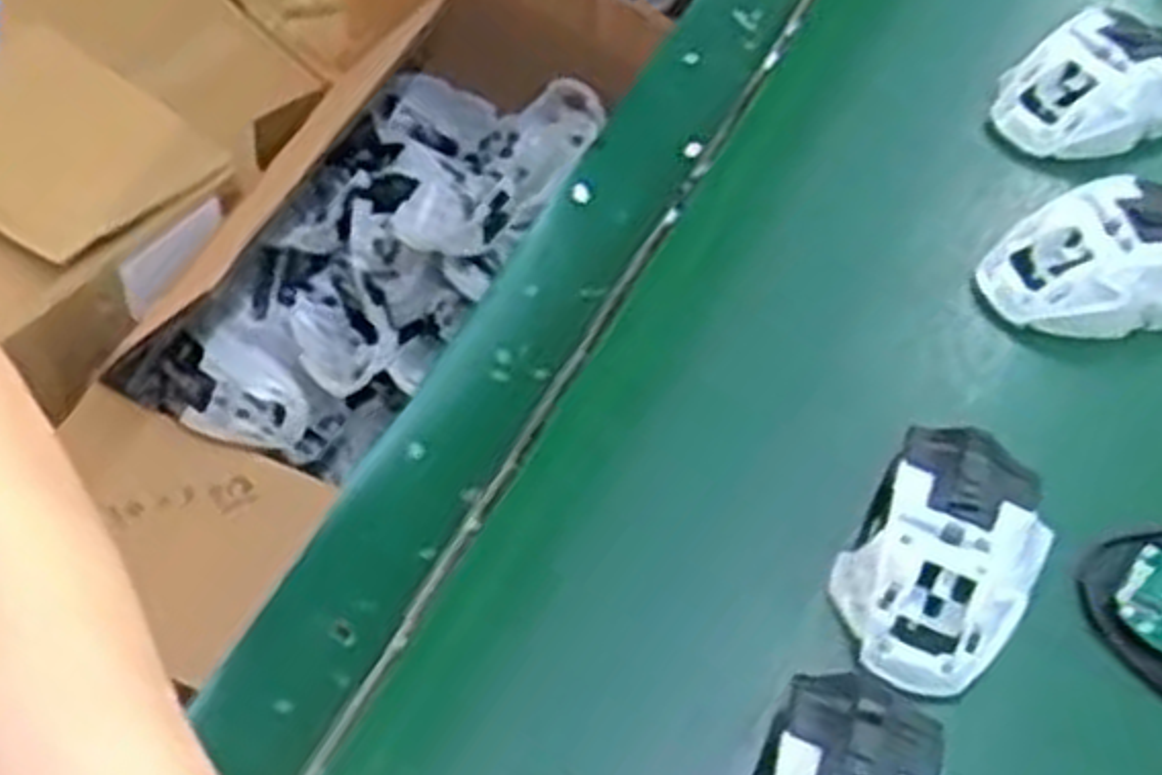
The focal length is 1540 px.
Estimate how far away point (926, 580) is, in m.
0.555
